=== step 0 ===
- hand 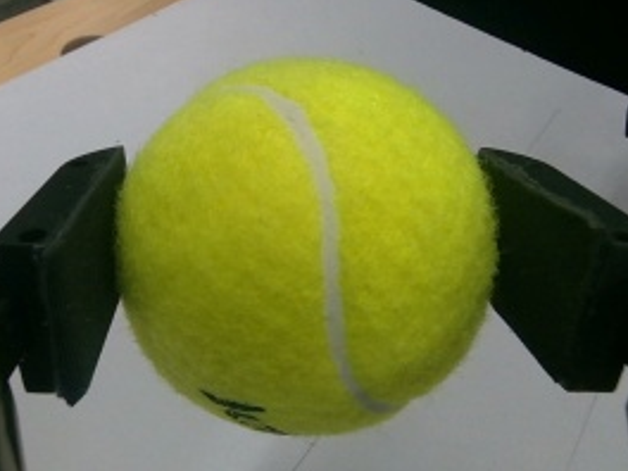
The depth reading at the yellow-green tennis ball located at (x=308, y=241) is 7.6 centimeters.
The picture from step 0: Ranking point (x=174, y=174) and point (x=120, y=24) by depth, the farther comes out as point (x=120, y=24).
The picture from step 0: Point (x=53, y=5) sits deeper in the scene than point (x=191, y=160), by 35.9 centimeters.
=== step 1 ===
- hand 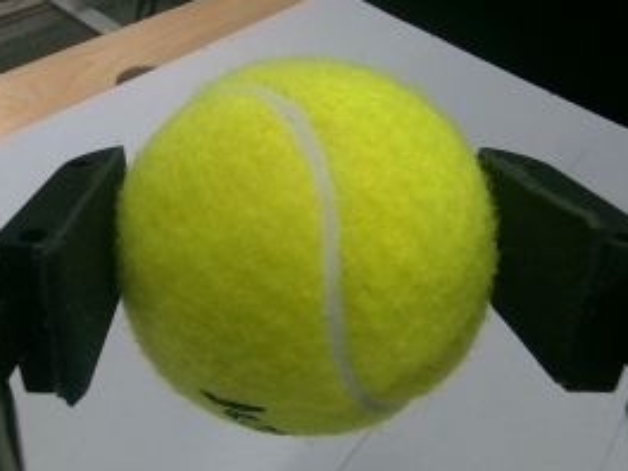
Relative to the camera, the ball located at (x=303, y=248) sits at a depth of 7.5 centimeters.
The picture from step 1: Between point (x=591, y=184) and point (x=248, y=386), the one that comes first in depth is point (x=248, y=386).
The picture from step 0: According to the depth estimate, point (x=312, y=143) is 7.8 centimeters from the camera.
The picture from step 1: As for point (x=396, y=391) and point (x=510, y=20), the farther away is point (x=510, y=20).
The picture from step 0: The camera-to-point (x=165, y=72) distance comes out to 36.3 centimeters.
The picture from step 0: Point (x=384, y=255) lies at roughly 7.8 centimeters from the camera.
